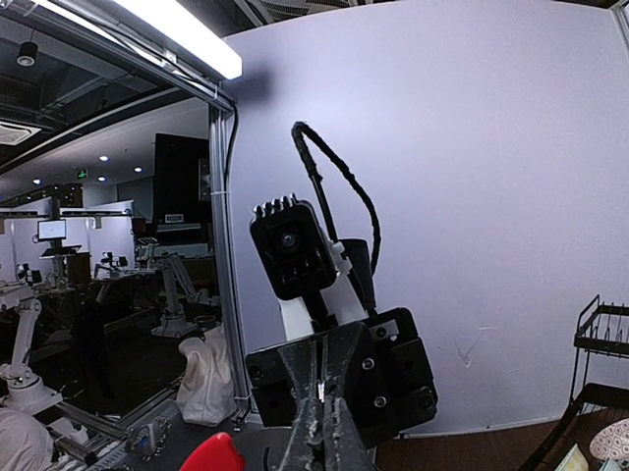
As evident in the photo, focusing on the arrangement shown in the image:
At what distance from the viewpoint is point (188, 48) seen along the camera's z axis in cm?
44.8

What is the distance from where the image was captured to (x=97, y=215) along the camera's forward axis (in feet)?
11.19

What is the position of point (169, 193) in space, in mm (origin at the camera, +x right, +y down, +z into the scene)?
(-360, -94, 747)

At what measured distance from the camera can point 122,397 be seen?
2.00 m

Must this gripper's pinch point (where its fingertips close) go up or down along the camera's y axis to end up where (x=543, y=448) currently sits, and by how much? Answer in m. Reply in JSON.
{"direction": "down", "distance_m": 0.298}

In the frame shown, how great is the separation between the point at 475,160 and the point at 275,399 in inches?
23.08

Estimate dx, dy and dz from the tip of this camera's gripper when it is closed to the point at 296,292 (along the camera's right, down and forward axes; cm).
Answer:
(-1.4, -2.2, 8.6)

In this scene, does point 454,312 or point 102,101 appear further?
point 102,101

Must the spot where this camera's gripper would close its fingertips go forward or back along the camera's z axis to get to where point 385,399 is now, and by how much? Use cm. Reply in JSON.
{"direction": "forward", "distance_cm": 5.8}

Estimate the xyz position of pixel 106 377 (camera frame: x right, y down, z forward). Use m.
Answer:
(-1.492, 1.018, 1.869)

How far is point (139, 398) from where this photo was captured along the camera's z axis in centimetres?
202.9

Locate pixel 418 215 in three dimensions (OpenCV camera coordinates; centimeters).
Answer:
(19.3, -3.4, 63.0)

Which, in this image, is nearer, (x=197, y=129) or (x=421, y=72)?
(x=421, y=72)

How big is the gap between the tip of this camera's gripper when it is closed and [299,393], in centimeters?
2.9

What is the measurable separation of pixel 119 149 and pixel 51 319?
2.50 m

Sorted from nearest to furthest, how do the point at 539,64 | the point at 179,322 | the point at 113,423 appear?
the point at 539,64 → the point at 113,423 → the point at 179,322

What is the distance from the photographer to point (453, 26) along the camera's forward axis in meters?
0.58

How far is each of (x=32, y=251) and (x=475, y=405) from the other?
375.1cm

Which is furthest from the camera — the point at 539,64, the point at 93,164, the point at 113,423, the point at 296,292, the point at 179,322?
the point at 93,164

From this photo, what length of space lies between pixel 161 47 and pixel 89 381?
2292mm

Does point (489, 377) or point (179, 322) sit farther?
point (179, 322)

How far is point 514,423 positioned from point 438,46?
837mm

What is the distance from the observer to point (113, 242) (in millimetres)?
3627

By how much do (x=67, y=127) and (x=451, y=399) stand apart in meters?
4.99

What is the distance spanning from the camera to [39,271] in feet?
8.21

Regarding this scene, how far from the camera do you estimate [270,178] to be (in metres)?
0.69

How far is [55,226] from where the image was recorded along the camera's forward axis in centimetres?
255.9
